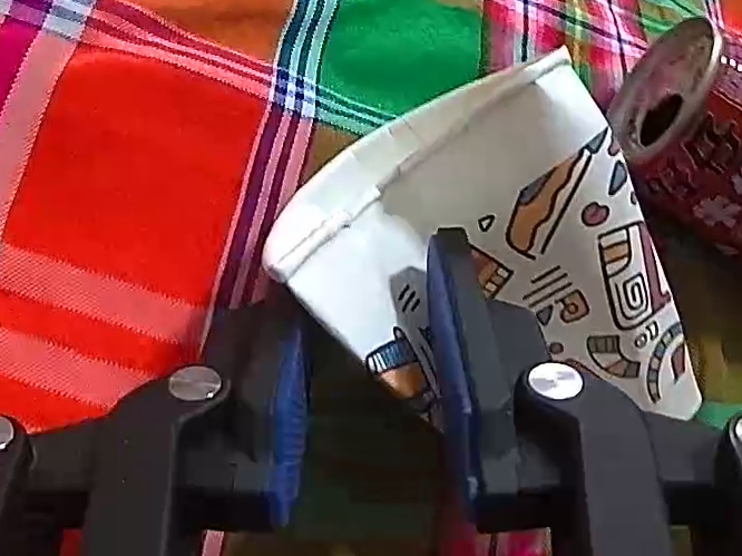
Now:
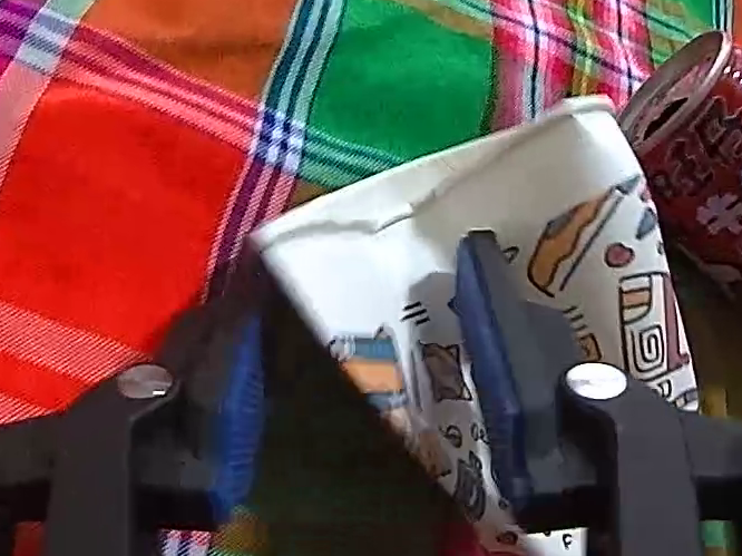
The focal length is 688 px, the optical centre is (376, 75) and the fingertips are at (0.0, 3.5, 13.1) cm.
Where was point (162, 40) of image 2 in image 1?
[178, 9]
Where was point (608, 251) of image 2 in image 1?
[585, 211]
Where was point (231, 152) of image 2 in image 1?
[247, 107]
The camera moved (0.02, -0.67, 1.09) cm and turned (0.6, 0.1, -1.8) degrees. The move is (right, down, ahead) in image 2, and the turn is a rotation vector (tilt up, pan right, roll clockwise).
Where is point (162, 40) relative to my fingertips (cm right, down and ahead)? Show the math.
Match in image 1: (178, 9)
Lens distortion: small
Corrected for the turn = (178, 9) rotated by (-0.6, -0.1, 1.8) degrees = (179, 10)
Disparity in y = 10 - 40 = -30 px
Pixels from centre = 10 - 75 = -65 px
Depth = (focal length · move down - pixels from centre · move ahead) / disparity = (688 · (-0.67) - (-65) · 1.09) / (-30) = (-460.96 - (-70.85)) / (-30) = -390.11 / (-30) = 13.0 cm
Right of the camera ≈ -4.2 cm
Down from the camera ≈ -0.7 cm
Offset = (right, down, depth) - fingertips = (-4.2, -0.7, 13.0) - (0.0, 3.5, 13.1) = (-4.2, -4.2, -0.1) cm
Between the fingers? no
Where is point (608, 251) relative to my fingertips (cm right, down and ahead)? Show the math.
Match in image 1: (585, 211)
Lens distortion: too large to triangulate
Depth by eye ≈ 11.2 cm
Right of the camera ≈ 4.0 cm
Down from the camera ≈ 3.1 cm
Offset = (right, down, depth) - fingertips = (4.0, 3.1, 11.2) - (0.0, 3.5, 13.1) = (4.0, -0.4, -1.9) cm
Between the fingers? maybe
